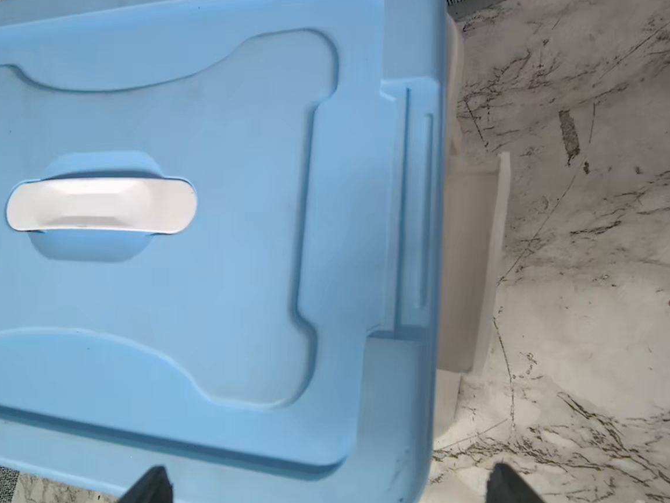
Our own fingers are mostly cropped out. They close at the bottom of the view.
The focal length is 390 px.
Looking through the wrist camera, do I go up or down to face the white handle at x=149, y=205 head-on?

up

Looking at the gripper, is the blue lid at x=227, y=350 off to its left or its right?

left

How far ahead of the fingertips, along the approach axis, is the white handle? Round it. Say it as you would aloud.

eleven centimetres

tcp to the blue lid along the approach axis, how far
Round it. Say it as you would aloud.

six centimetres

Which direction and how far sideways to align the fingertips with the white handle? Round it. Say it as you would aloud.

seven centimetres to the left

